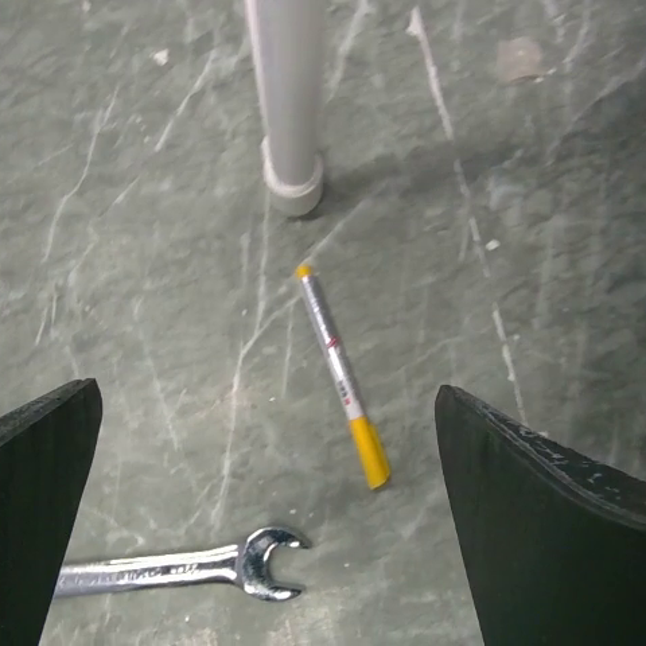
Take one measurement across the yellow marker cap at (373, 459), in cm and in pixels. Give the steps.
Actual span ~ 4.2 cm
Endpoints: (359, 417), (382, 485)
Span in pixels = sqrt((382 - 359)**2 + (485 - 417)**2) = 72 px
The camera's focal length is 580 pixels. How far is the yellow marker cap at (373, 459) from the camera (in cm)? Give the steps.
Distance = focal length * actual span / span in pixels = 580 * 4.2 / 72 = 33.8 cm
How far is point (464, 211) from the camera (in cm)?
37.6
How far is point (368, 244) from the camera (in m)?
0.375
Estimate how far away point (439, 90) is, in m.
0.390
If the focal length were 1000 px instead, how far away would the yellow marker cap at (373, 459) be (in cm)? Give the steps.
Distance = focal length * actual span / span in pixels = 1000 * 4.2 / 72 = 58.3 cm
